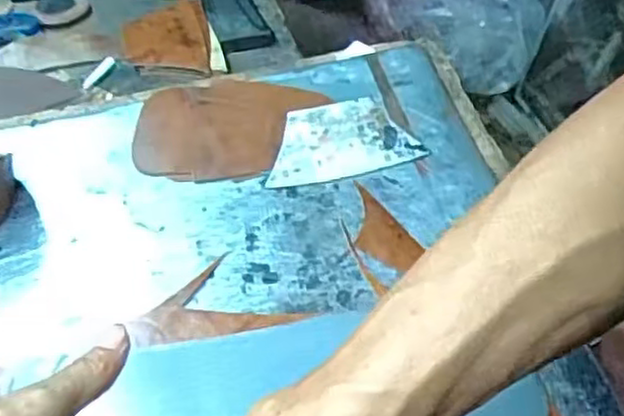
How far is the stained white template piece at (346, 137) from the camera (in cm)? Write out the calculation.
Edges: (263, 184), (429, 150)
True size ≈ 13.2 cm
Apparent size = √((429 - 263)² + (184 - 150)²) = 169 px
Focal length ≈ 710 px
Distance from the camera = focal length × true size / apparent size = 710 × 13.2 / 169 = 55.5 cm
